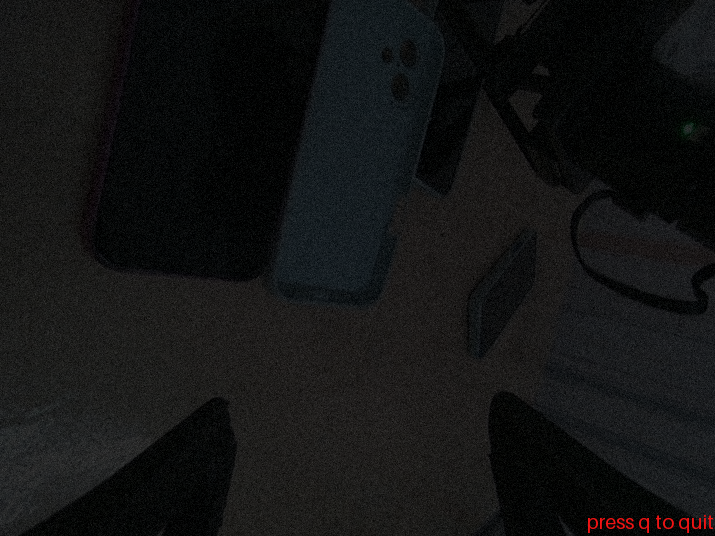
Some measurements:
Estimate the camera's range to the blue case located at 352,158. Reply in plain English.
0.217 m.

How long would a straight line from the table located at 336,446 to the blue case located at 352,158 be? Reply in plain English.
~0.171 m

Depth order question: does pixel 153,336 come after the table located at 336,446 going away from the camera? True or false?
False.

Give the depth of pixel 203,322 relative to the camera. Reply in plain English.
Roughly 0.173 m.

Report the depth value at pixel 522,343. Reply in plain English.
The depth is 0.538 m.

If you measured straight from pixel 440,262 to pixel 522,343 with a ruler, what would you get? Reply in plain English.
Roughly 0.276 m.

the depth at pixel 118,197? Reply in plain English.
That's 0.133 m.

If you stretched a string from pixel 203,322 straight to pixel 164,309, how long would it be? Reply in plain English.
That's roughly 0.018 m.

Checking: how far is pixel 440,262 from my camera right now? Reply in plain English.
The depth is 0.324 m.

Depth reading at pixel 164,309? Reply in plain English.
I'd say 0.159 m.

